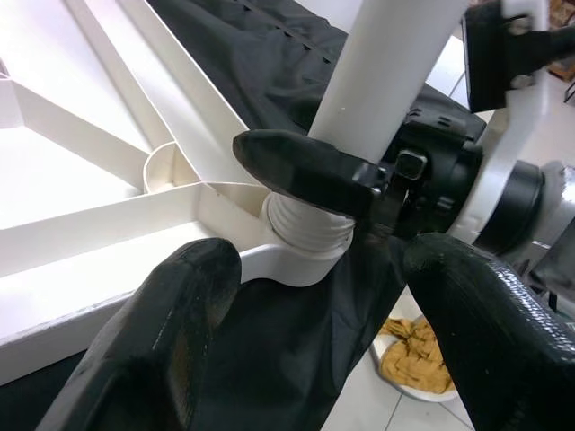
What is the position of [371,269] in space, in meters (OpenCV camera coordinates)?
(0.062, 0.042, 0.281)

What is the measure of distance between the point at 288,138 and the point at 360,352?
164 millimetres

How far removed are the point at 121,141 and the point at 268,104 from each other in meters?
0.180

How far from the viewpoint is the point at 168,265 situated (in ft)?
0.257

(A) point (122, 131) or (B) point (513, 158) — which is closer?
(B) point (513, 158)

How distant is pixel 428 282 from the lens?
0.087m

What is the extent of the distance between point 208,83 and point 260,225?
5.20 inches

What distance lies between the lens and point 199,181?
7.75 inches

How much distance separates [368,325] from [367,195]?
14.3cm

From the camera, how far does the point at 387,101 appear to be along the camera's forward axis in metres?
0.143

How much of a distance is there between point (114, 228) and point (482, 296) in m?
0.159

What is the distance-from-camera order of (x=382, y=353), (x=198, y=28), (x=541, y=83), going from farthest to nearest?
1. (x=382, y=353)
2. (x=198, y=28)
3. (x=541, y=83)

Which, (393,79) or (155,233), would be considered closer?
(393,79)

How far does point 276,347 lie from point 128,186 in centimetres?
12.8

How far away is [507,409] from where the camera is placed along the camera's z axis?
2.49 inches

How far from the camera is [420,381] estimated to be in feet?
2.981

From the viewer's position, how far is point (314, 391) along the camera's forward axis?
0.214 meters

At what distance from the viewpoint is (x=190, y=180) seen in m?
0.212

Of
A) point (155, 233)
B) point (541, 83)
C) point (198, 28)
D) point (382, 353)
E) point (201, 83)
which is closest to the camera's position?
point (541, 83)

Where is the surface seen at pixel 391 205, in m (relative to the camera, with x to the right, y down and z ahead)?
(0.044, -0.004, 0.159)

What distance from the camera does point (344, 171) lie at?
0.471ft

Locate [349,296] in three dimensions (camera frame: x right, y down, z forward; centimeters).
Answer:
(4.1, 5.7, 25.6)

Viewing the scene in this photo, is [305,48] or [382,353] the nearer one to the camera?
[305,48]
